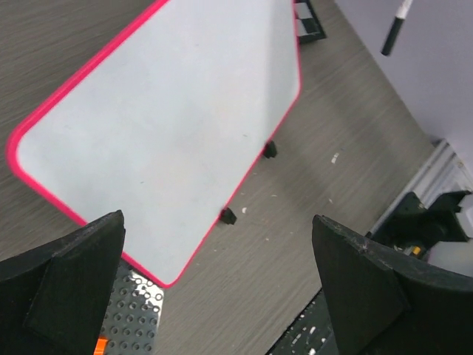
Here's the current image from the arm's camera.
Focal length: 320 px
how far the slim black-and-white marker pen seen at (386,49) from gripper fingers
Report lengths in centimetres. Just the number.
35.0

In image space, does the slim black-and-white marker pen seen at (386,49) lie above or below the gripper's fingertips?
above

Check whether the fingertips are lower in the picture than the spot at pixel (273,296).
no

